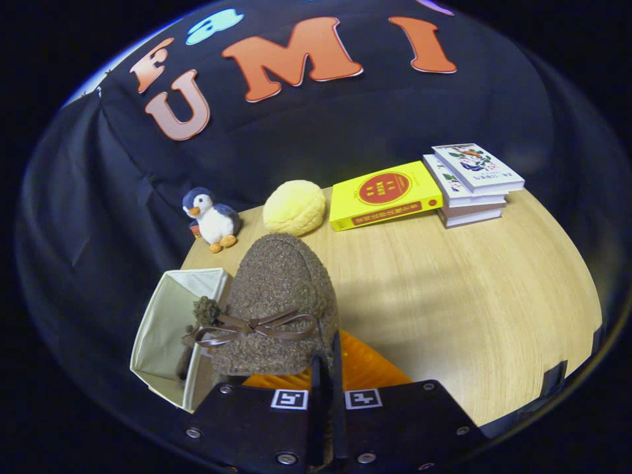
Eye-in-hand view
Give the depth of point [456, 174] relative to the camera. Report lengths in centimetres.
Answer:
I'd say 43.1 cm.
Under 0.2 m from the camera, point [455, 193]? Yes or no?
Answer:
no
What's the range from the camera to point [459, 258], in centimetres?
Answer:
36.0 cm, roughly.
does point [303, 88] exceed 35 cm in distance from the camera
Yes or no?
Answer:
yes
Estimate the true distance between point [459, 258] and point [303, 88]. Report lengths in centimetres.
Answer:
That's roughly 64.9 cm.
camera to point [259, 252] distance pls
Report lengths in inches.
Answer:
Maybe 6.6 in.
